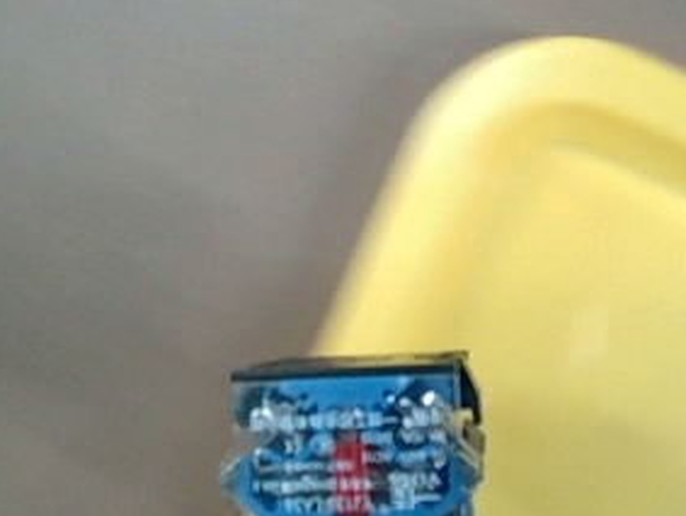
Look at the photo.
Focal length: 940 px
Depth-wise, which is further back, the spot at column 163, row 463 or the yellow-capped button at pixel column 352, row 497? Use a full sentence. Between the spot at column 163, row 463 and the yellow-capped button at pixel column 352, row 497, the greater distance from the camera belongs to the spot at column 163, row 463.
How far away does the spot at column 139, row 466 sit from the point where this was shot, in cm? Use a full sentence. Measured from the camera, the spot at column 139, row 466 is 26.2 centimeters away.
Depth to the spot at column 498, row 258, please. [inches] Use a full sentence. The range from the camera to the spot at column 498, row 258 is 9.4 inches.
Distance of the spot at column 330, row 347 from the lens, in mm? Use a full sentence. The spot at column 330, row 347 lies at roughly 240 millimeters from the camera.
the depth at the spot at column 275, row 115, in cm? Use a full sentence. From where the picture was taken, the spot at column 275, row 115 is about 24.5 centimeters away.
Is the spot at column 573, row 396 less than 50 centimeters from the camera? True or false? True.
